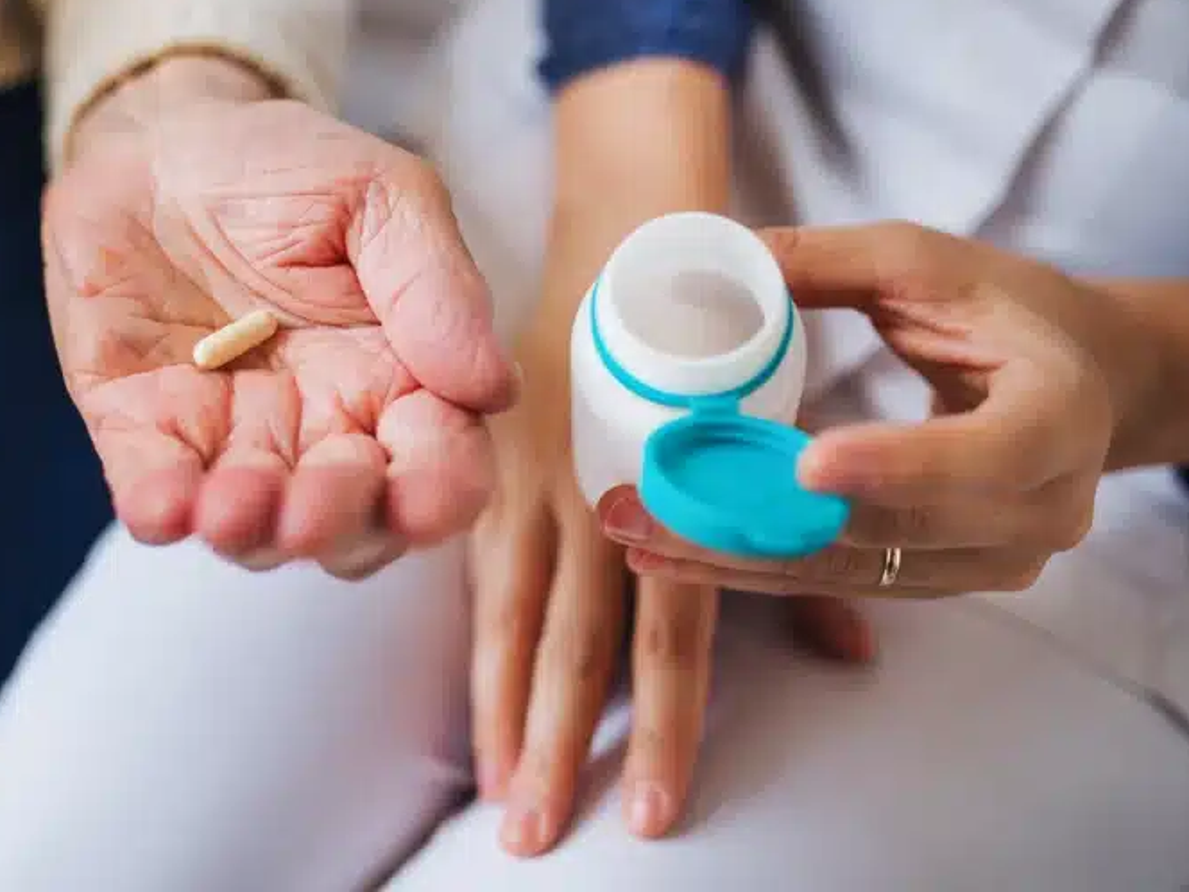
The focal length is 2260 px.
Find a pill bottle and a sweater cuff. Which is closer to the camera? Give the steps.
Pill bottle: pixel (701, 387), depth: about 48.7 cm
Sweater cuff: pixel (203, 17), depth: about 63.6 cm
Comparison: 48.7 < 63.6
Closer: pill bottle
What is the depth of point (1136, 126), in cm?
58.6
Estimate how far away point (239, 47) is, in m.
0.633
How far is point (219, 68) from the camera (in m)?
0.632
